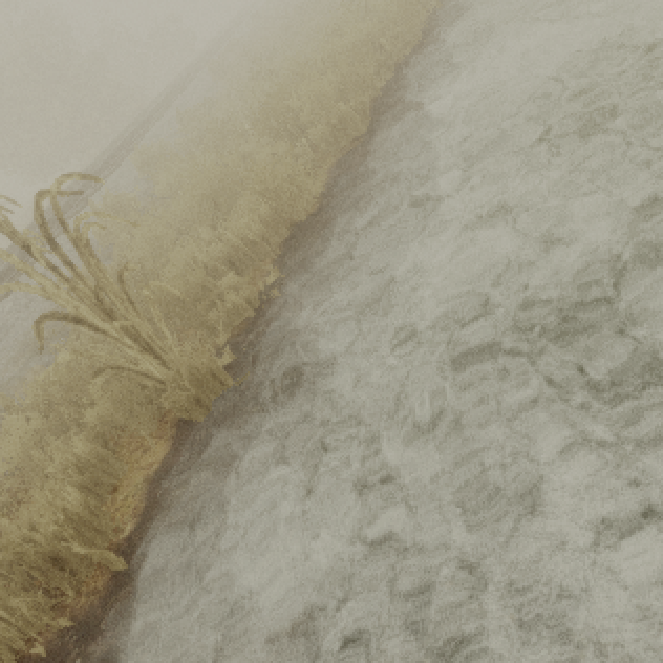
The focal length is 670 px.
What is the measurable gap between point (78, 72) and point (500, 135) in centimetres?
2549

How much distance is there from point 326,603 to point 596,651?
104 centimetres

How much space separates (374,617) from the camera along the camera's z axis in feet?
7.70

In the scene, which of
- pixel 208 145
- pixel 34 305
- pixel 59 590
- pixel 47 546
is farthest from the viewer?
pixel 208 145

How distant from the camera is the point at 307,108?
267 inches

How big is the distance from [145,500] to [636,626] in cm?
276

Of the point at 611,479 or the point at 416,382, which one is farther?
the point at 416,382

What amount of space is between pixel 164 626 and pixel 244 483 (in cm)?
75

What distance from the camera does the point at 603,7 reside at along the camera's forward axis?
550 cm

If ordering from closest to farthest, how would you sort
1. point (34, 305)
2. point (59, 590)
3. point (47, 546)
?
point (47, 546) → point (59, 590) → point (34, 305)

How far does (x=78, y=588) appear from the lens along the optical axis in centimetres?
352

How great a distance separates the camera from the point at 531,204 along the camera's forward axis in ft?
12.5

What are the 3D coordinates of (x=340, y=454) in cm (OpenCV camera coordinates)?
(5, 58, 317)

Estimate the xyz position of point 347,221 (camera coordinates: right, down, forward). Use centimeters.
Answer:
(13, -86, 527)

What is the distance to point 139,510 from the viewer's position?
12.4ft

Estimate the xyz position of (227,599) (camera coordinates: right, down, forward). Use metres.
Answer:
(-0.44, 1.14, 2.88)

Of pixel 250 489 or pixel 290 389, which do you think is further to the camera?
pixel 290 389

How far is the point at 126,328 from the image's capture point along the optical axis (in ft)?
13.7

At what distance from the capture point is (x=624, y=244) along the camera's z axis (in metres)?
3.06

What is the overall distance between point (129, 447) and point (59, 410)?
0.57 m

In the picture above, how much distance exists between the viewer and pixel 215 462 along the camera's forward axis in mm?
3738

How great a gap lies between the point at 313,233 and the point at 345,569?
131 inches
